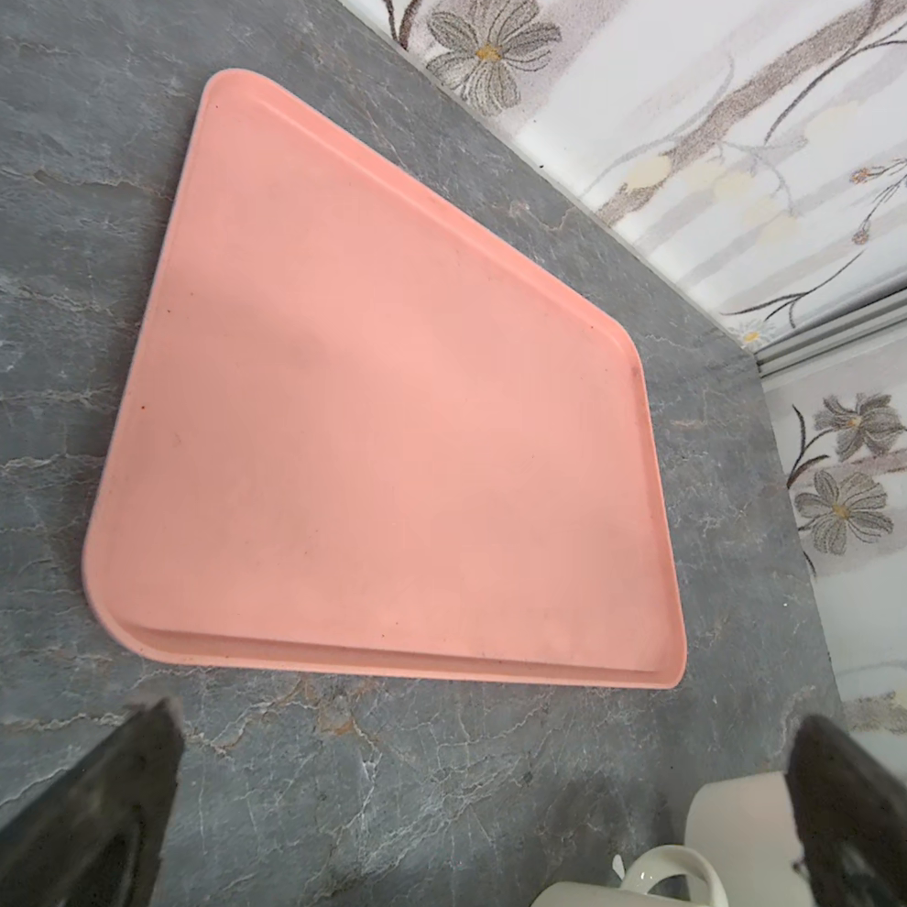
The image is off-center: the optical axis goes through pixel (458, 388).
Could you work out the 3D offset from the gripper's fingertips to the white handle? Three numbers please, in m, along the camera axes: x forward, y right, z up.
[0.225, 0.096, -0.180]

